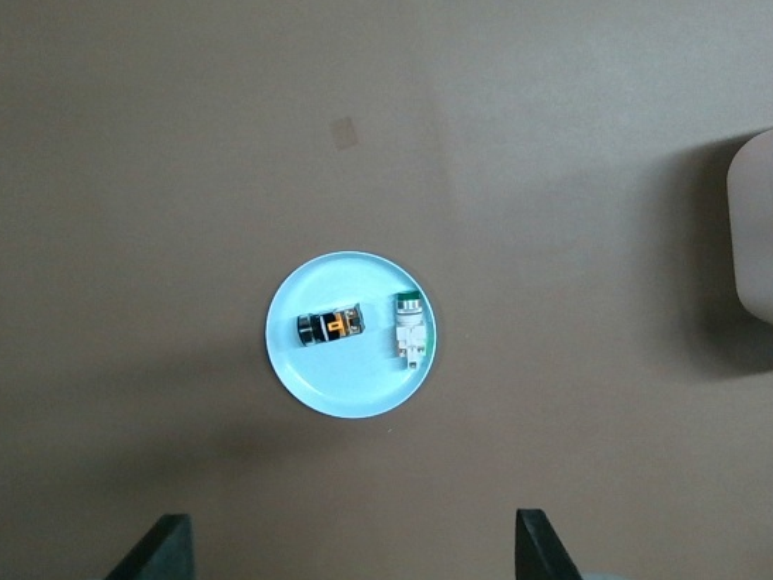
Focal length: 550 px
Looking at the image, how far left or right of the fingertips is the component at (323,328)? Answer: 6.3 centimeters to the left
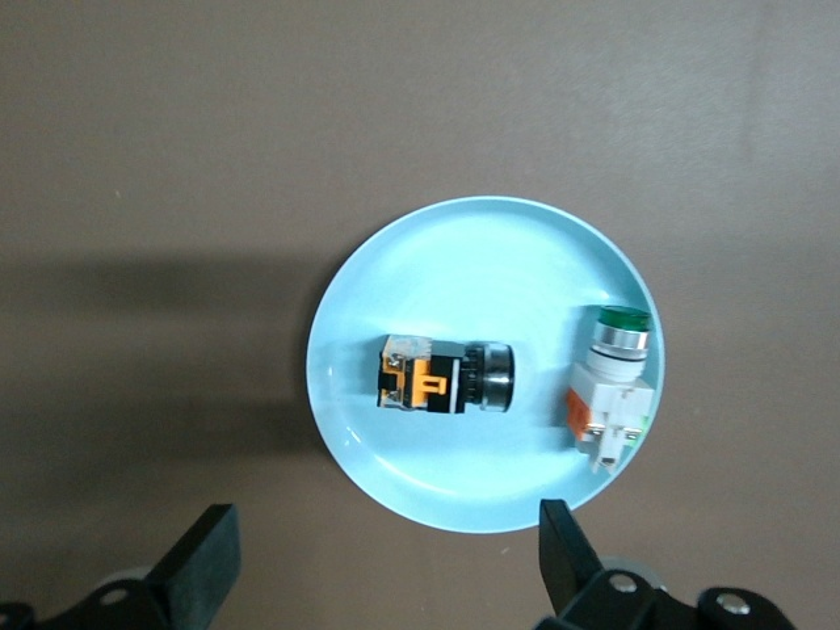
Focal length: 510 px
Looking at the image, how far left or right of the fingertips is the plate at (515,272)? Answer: 5.7 centimeters to the right
